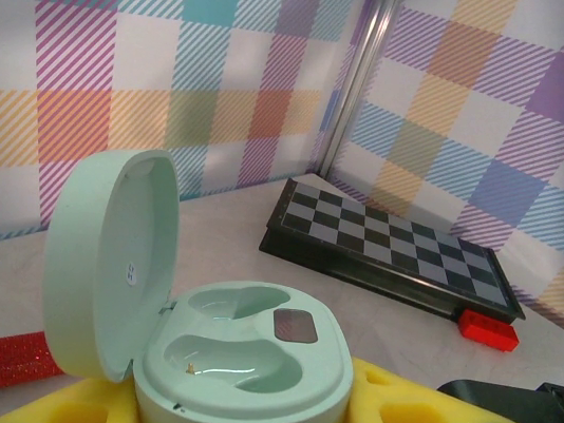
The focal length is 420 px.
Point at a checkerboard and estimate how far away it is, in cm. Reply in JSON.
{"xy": [450, 265], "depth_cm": 60.1}
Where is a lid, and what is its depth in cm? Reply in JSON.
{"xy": [139, 222], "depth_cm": 9.3}
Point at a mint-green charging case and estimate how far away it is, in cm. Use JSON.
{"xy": [241, 367], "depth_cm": 7.5}
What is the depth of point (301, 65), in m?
0.716
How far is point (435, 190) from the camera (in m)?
0.780
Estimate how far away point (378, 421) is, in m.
0.062
